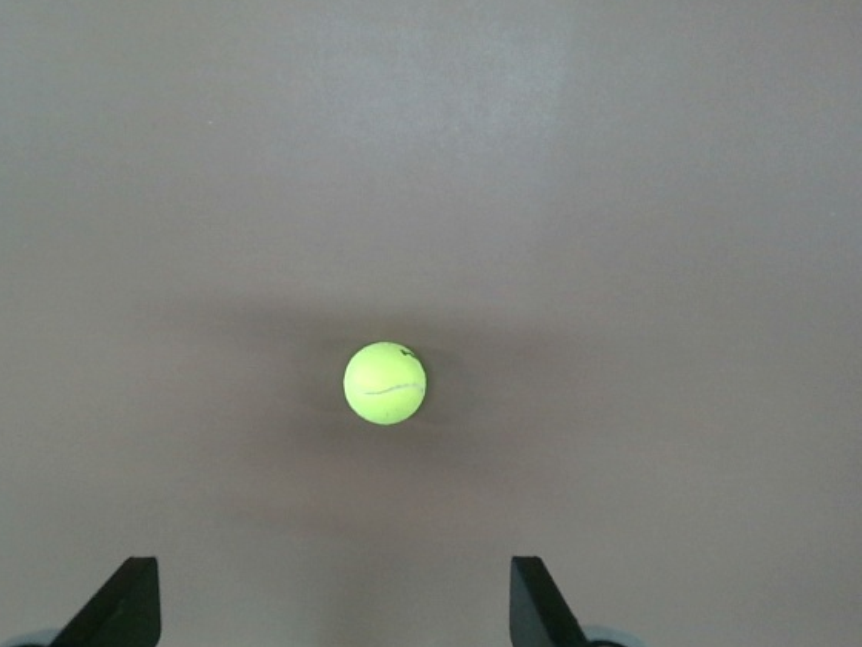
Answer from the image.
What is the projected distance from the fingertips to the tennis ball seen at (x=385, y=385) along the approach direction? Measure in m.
~0.30 m
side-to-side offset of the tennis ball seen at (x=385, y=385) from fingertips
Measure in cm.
Right by 2 cm
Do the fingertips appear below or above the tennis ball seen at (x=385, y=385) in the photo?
Below
